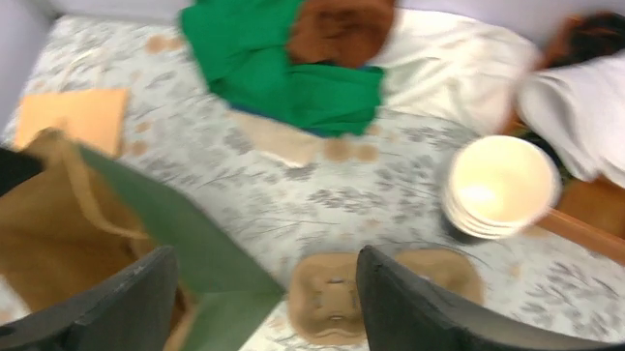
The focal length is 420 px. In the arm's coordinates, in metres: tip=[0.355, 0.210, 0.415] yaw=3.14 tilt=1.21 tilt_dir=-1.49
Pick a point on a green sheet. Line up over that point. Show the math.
Green sheet: pixel (236, 291)
Where the gripper would land: (342, 318)
Offset right in the image ≈ -0.080 m
Offset up in the image ≈ 0.014 m
Image right, in the arm's axes = (cos(yaw), sin(yaw)) = (cos(3.14), sin(3.14)) = (-1.000, 0.002)
Image up, in the arm's axes = (-sin(yaw), cos(yaw)) = (-0.002, -1.000)
Move = offset right × image right + offset up × image up = -0.080 × (-1.000, 0.002) + 0.014 × (-0.002, -1.000) = (0.080, -0.014) m
New position = tip + move = (0.355, 0.210) + (0.080, -0.014) = (0.435, 0.196) m
Length of the move = √(0.080² + (-0.014)²) = 0.081 m
Lined up before moving (within 0.02 m)? 0.081 ≥ 0.02, so no
